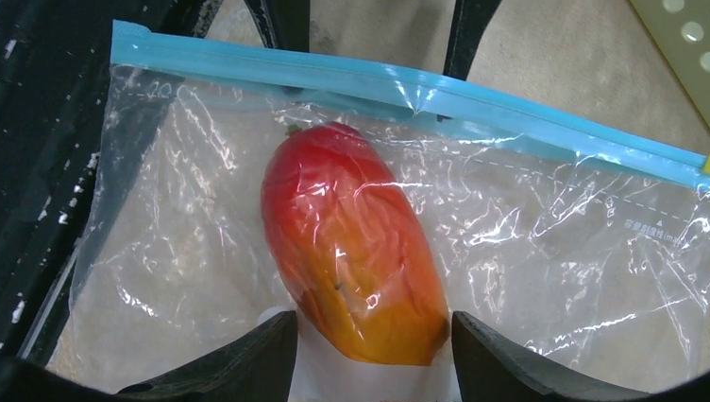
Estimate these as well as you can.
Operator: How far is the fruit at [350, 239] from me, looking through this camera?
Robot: 13 cm
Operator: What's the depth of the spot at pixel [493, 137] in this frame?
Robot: 18 cm
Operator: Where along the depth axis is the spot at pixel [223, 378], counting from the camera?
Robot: 8 cm
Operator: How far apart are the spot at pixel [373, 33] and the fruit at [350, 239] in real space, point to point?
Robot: 10 cm
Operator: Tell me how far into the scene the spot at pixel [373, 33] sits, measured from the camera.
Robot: 18 cm
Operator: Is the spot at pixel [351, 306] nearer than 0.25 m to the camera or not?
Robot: Yes
